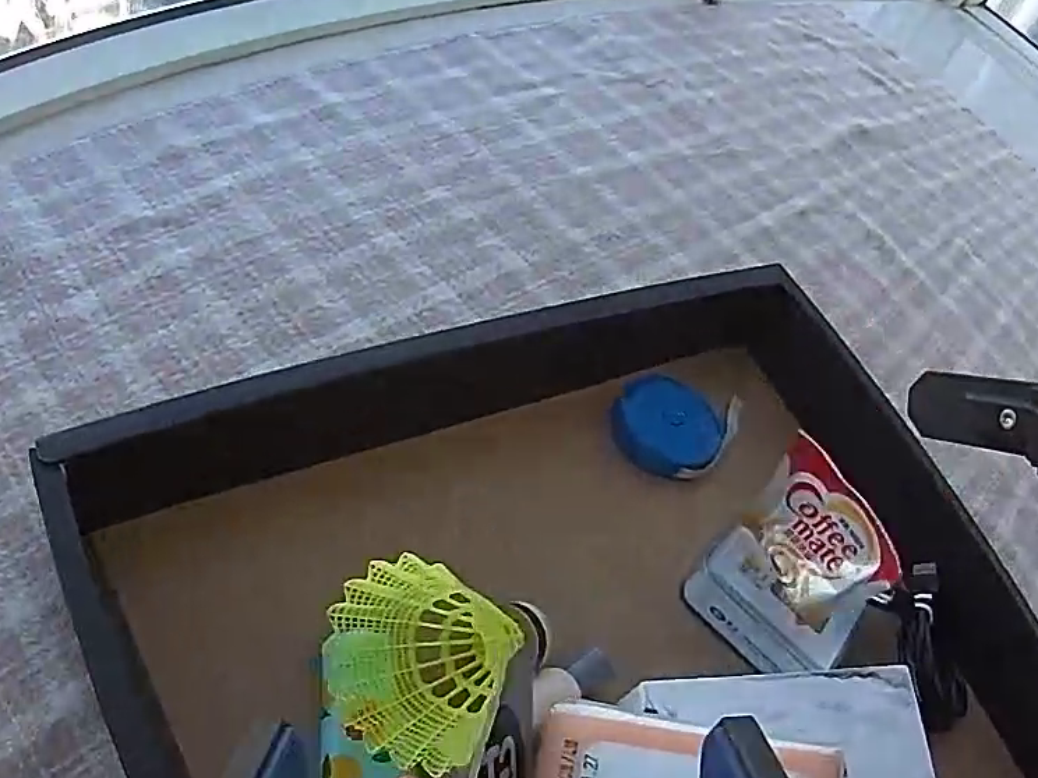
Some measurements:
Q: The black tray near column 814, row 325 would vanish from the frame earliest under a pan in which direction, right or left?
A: Left.
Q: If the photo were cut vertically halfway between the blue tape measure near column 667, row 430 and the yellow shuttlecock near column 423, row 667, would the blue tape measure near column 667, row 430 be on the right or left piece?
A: Right.
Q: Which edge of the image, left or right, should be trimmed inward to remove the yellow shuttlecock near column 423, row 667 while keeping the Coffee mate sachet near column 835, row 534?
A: Left.
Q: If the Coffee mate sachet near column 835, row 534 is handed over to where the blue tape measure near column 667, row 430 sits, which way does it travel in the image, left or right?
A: Left.
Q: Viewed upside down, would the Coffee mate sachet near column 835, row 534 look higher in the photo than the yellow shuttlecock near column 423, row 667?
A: No.
